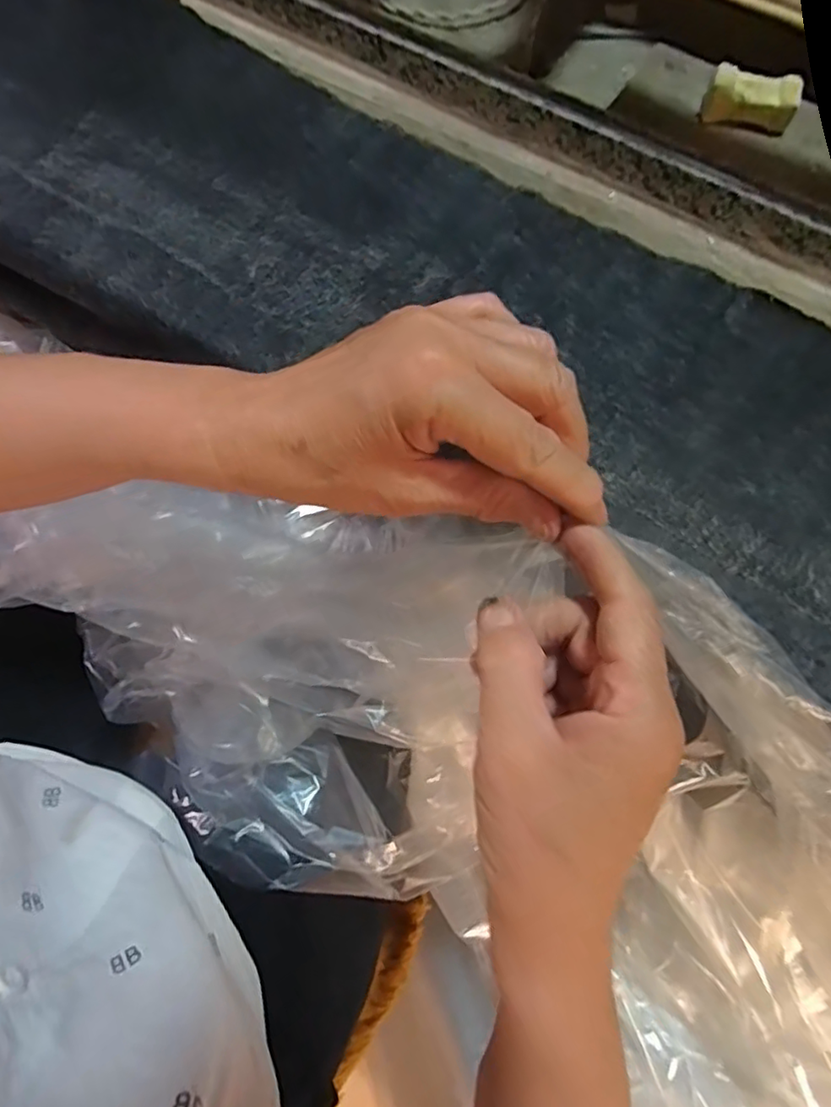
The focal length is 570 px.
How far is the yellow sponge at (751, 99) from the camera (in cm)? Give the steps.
Opposite edges: (706, 90), (799, 107)
Physical span ~ 5.4 cm
Apparent span = sqrt((799 - 706)**2 + (107 - 90)**2) = 95 px
Distance from the camera = focal length * physical span / apparent span = 570 * 5.4 / 95 = 32.4 cm
